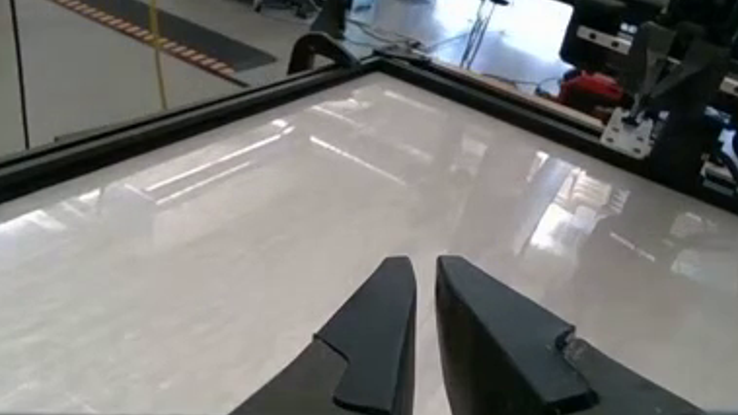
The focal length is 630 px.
Which of the surface at (135,301) and the surface at (653,295) is the camera farther from?
Answer:
surface at (653,295)
I'd like to know the distance between the surface at (341,88) and the surface at (123,334). Measure in m. Number only.
Answer:
0.44
From this vantage point, how far off is the surface at (80,310)? Measure in m. Number only.
Answer:
0.31
Which is nearer in depth, the surface at (187,248) or the surface at (341,88)?
Answer:
surface at (187,248)
